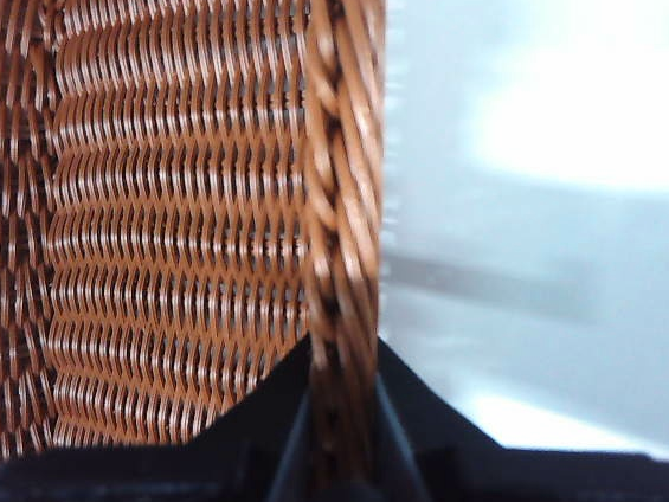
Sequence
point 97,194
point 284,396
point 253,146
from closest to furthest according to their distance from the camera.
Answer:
point 284,396 < point 253,146 < point 97,194

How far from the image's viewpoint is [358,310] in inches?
3.98

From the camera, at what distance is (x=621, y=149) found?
0.159m

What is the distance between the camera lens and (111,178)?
0.212 metres

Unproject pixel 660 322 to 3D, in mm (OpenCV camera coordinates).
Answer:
(96, 21, 157)

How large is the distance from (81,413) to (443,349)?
15.2 centimetres

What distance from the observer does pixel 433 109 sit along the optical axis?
17.9cm

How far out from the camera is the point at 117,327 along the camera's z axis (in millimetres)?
214

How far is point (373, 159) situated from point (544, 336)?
103 mm

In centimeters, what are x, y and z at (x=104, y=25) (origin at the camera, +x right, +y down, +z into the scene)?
(-9.0, -8.9, 21.0)

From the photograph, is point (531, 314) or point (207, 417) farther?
point (207, 417)

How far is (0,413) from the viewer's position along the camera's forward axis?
22.5 centimetres

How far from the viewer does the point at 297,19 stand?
17.6cm

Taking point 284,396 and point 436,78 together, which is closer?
point 284,396

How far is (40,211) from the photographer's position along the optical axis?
0.756 ft

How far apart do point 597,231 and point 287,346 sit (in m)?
0.105

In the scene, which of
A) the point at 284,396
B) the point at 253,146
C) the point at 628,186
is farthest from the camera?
the point at 253,146

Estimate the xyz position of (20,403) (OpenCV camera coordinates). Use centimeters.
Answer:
(-13.3, 6.5, 23.1)

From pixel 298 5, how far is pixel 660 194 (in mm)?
127

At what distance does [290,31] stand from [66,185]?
0.384 feet

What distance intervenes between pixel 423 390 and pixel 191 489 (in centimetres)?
5.5

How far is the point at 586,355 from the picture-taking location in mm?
166
